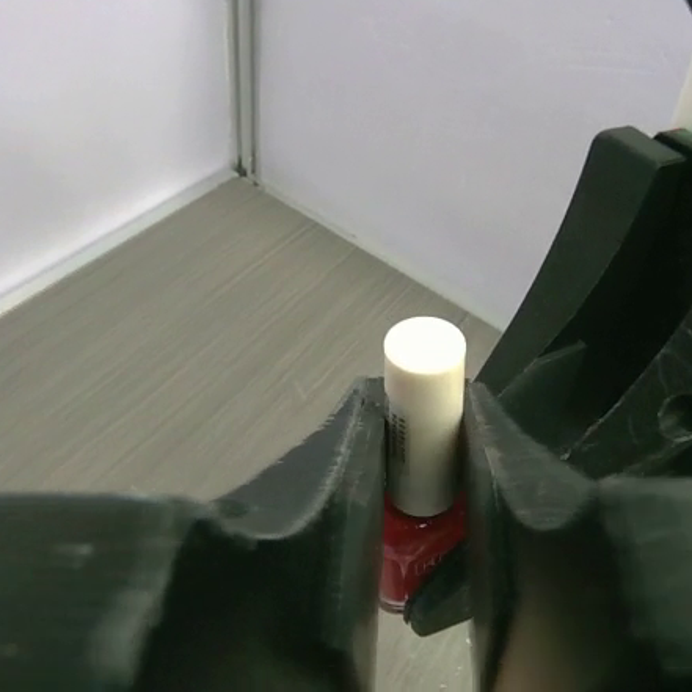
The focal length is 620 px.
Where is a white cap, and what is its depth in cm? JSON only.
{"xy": [426, 347], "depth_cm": 11.0}
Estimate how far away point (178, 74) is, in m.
0.763
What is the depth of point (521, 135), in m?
0.683
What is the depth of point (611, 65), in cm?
59.2
